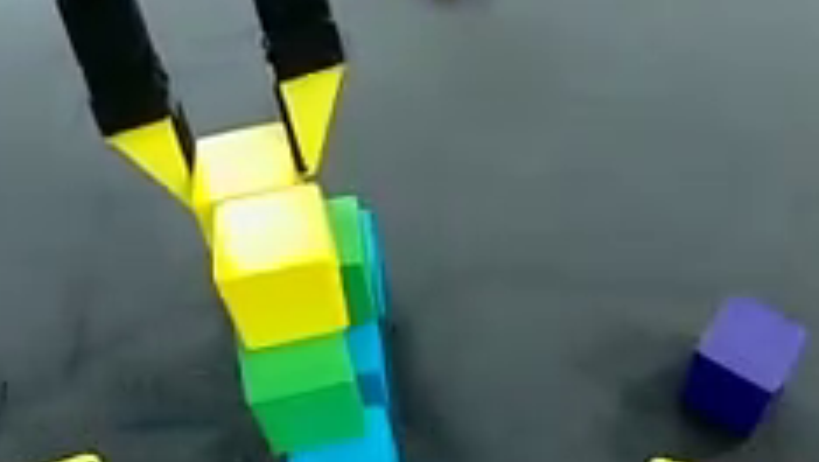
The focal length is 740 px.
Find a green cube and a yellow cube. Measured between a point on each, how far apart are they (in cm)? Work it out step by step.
Green cube: at (302, 386), depth ≈ 19.4 cm
Yellow cube: at (278, 274), depth ≈ 18.7 cm
Difference in the image plane ≈ 3.2 cm
Depth difference = 19.4 − 18.7 = 0.7 cm
Straight-line distance = √(difference in the image plane² + depth difference²) = √(3.2² + 0.7²) = 3.3 cm
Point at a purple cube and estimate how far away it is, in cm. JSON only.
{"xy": [750, 344], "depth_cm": 21.5}
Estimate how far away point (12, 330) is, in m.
0.30
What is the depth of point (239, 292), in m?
0.19
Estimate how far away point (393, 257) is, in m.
0.30
